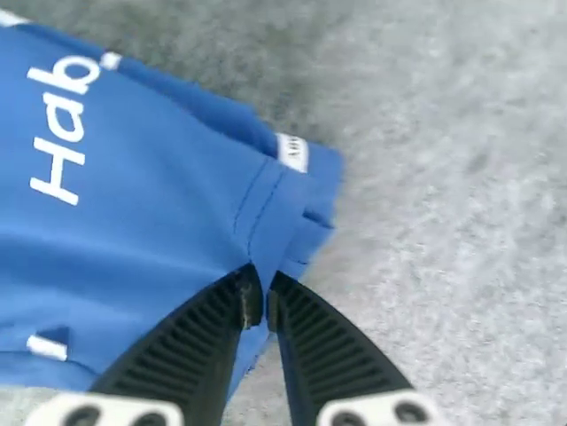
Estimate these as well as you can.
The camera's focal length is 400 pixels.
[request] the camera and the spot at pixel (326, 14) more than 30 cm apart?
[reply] no
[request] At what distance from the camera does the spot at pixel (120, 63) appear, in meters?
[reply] 0.147 m
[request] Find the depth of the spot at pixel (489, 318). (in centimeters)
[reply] 18.7 cm
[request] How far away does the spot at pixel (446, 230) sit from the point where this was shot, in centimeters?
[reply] 17.0 cm
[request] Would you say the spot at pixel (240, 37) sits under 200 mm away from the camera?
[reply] yes
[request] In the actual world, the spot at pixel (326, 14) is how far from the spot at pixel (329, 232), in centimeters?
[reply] 8.3 cm
